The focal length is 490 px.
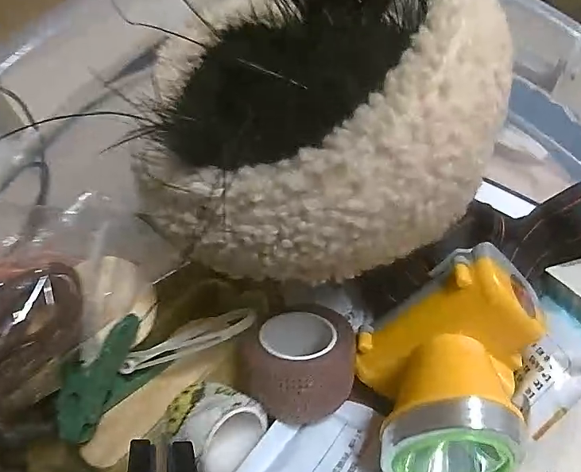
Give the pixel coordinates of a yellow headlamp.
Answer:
[454,388]

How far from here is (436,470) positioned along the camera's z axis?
149 mm

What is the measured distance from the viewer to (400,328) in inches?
6.85

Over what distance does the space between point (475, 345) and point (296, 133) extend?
0.093 metres

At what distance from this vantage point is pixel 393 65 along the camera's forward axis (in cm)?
13.0

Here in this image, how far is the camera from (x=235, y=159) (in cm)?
14.1

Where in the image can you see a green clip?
[96, 381]

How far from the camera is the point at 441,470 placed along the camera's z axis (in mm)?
149

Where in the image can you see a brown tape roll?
[303, 373]

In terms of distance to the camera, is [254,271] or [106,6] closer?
[254,271]

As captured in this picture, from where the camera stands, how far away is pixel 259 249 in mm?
143

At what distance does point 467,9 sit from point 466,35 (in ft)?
0.035

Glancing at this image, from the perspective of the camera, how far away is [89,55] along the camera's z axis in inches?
13.43

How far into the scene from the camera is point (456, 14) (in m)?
0.127

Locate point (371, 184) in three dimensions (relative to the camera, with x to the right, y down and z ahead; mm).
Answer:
(21, -13, 126)

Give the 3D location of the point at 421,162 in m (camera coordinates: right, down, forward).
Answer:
(0.035, -0.020, 0.125)

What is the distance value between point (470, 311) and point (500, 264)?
0.020 m

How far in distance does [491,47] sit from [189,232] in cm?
11.1
